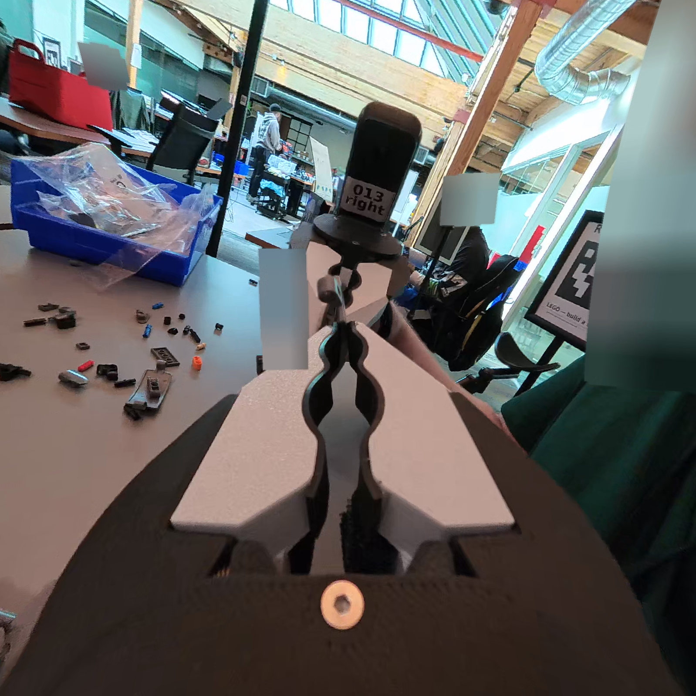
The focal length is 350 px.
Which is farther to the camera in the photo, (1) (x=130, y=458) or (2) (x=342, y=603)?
(1) (x=130, y=458)

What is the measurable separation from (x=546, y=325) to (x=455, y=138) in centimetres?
502.5

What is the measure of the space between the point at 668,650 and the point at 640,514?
3.25 inches

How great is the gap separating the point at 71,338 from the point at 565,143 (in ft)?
17.563

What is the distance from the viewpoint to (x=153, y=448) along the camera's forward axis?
0.261 m

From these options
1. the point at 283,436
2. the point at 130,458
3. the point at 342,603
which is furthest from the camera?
the point at 130,458

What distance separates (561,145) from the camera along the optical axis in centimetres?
433.2

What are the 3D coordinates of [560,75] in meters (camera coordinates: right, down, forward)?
(2.060, -2.627, 3.554)

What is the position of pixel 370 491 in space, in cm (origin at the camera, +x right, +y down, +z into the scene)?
(0.4, 2.9, 6.8)

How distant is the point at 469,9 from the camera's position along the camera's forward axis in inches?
169.26

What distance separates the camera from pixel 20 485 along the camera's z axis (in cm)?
20.3

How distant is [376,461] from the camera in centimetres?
7.4

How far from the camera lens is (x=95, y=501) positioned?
21.1 cm

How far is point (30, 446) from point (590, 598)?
0.997 ft

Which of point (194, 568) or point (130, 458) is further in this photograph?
point (130, 458)

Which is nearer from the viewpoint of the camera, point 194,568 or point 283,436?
point 194,568

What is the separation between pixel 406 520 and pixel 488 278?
2163 millimetres

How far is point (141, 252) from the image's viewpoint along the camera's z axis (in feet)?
1.512

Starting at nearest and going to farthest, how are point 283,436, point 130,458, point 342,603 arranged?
point 342,603, point 283,436, point 130,458

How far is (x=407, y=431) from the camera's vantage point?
0.082m

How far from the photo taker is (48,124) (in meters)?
1.873

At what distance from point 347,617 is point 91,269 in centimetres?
52.8

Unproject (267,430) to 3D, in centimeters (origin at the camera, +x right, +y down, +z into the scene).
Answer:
(-1.9, 2.0, 8.2)
